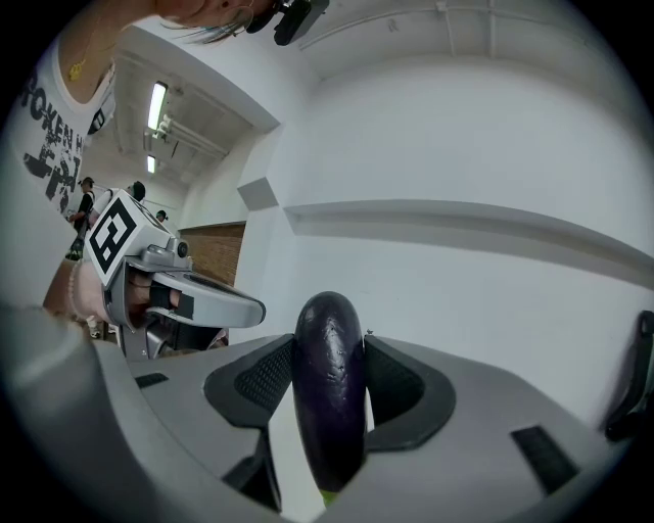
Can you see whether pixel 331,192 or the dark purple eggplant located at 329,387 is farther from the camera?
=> pixel 331,192
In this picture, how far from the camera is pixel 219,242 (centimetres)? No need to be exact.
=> roughly 200 centimetres
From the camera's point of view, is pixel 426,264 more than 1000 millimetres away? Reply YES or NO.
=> NO
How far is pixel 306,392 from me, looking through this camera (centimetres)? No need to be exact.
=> roughly 8 centimetres
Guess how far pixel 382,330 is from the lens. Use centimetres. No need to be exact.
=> roughly 73 centimetres
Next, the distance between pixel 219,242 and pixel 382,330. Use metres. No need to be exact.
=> roughly 2.38 metres
